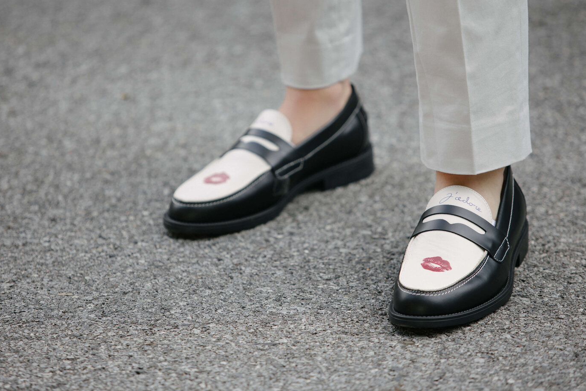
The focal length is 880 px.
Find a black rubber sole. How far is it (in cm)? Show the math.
Location: (269, 213)
Edges: (173, 234), (371, 162)
Size in the image = √((371 - 173)² + (234 - 162)²) = 211 px
Actual size ≈ 24.3 cm
Depth = focal length · actual size / size in the image = 880 · 24.3 / 211 = 101.3 cm
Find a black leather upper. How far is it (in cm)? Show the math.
Location: (285, 166)
Edges: (176, 220), (366, 120)
Size in the image = √((366 - 176)² + (220 - 120)²) = 215 px
Actual size ≈ 24.0 cm
Depth = focal length · actual size / size in the image = 880 · 24.0 / 215 = 98.2 cm
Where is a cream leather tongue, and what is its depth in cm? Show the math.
Location: (235, 164)
Edges: (180, 201), (289, 121)
Size in the image = √((289 - 180)² + (201 - 121)²) = 135 px
Actual size ≈ 14.8 cm
Depth = focal length · actual size / size in the image = 880 · 14.8 / 135 = 96.5 cm
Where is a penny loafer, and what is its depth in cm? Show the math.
Location: (269, 172)
Edges: (163, 221), (368, 127)
Size in the image = √((368 - 163)² + (221 - 127)²) = 226 px
Actual size ≈ 25.0 cm
Depth = focal length · actual size / size in the image = 880 · 25.0 / 226 = 97.3 cm
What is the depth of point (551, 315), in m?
0.799
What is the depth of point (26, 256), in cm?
91.8
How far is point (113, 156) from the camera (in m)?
1.150
